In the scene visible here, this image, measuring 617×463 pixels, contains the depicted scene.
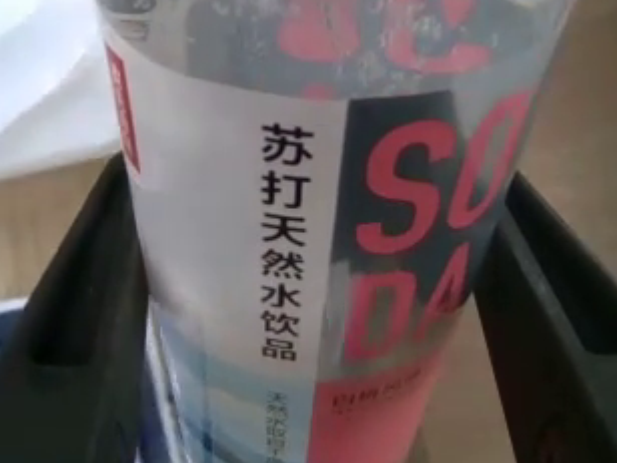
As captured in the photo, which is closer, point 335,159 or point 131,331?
point 335,159

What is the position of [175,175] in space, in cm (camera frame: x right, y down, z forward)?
(-1.6, -0.7, 7.6)

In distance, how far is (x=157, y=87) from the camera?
6.8cm

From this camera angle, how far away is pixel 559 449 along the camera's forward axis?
84mm

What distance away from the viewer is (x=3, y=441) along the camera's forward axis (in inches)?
2.74

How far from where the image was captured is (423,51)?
0.062 meters

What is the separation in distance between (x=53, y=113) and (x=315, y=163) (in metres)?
0.171

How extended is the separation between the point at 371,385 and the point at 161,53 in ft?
0.207

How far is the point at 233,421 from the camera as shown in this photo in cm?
11.4

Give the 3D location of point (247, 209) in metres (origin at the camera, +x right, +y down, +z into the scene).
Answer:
(-0.007, -0.003, 0.075)

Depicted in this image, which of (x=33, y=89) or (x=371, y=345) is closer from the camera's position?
(x=371, y=345)

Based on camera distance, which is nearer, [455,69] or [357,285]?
[455,69]

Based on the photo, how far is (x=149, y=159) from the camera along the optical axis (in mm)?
78

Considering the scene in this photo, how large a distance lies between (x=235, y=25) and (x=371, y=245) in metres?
0.031

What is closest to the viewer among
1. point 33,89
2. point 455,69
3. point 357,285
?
point 455,69

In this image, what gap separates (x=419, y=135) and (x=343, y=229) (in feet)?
0.049

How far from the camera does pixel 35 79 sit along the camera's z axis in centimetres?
20.0

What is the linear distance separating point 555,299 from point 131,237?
62 mm

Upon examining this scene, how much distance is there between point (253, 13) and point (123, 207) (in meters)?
0.055

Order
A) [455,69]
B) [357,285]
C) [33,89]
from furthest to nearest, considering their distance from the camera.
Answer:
[33,89]
[357,285]
[455,69]

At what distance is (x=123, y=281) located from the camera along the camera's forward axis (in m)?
0.093

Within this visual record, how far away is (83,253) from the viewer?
9.6 cm

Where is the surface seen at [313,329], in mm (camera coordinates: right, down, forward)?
(0, 13, 90)
